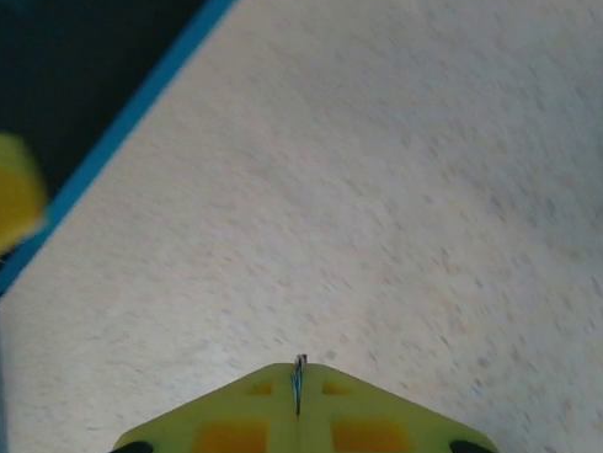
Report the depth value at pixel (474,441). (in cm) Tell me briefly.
Estimated at 6.4 cm.
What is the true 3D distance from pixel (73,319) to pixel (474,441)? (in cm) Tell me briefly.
roughly 46.9 cm
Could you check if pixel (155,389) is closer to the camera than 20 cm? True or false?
False
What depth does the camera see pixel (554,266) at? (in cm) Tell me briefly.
Roughly 22.8 cm from the viewpoint.
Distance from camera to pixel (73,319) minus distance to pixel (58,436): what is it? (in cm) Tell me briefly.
6.3 cm.
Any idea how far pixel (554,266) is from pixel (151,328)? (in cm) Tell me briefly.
29.2 cm
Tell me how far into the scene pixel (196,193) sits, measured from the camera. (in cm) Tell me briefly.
Roughly 42.5 cm from the viewpoint.
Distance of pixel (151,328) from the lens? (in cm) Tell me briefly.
Close to 38.4 cm.
